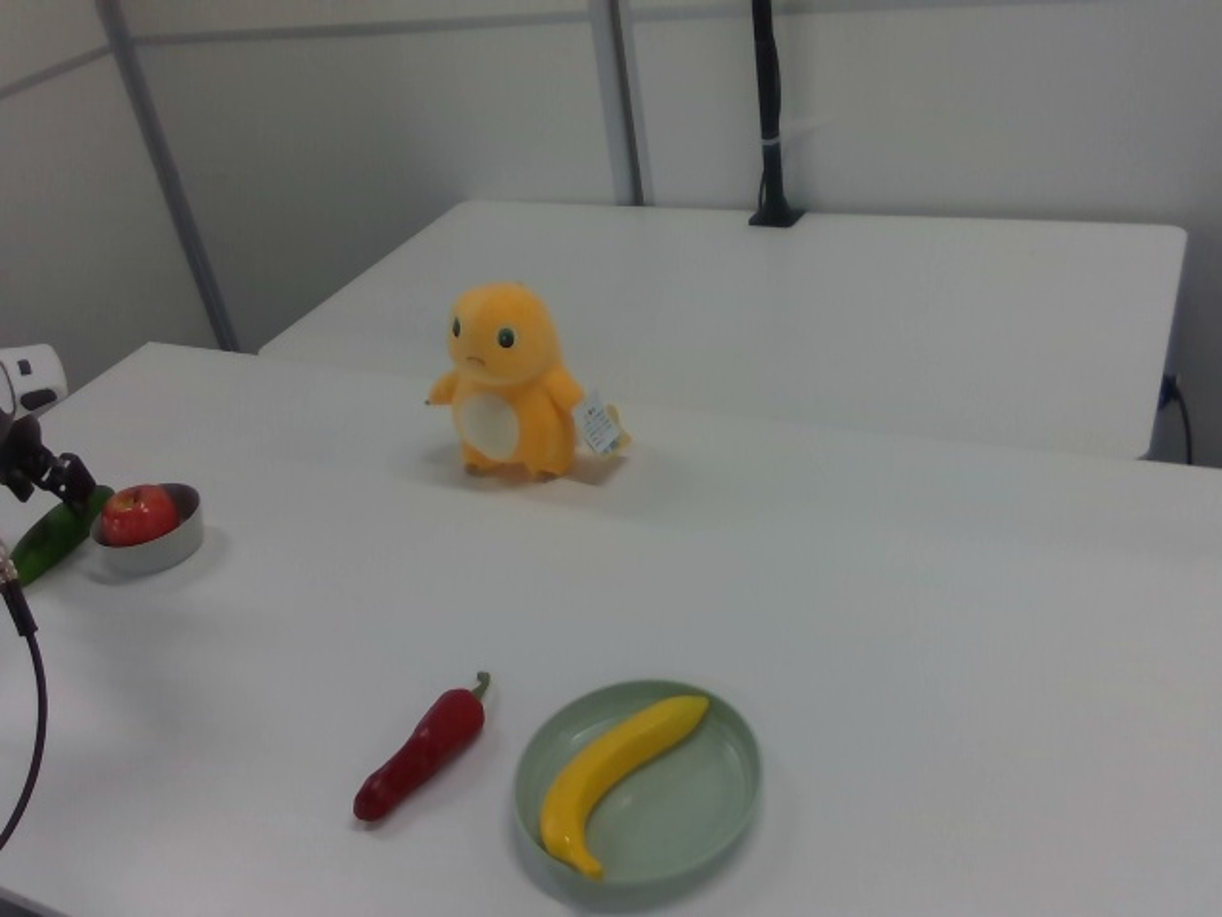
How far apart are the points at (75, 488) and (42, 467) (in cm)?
3.9
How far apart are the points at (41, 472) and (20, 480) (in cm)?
9.4
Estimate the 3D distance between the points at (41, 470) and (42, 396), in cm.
10.9
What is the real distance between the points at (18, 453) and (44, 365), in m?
0.100
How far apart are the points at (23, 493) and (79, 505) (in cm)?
8.4
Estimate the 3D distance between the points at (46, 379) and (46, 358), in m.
0.030
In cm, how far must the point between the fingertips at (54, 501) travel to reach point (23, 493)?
3.5
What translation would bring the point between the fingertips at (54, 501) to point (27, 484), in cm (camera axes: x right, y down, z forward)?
-3.1, -1.9, 0.2
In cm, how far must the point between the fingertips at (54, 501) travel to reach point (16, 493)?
4.0
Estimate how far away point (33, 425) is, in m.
1.201
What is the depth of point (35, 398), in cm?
115.1
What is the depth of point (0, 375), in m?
1.065
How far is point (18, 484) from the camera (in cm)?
130.1
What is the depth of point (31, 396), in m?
1.147
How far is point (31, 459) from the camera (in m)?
1.211
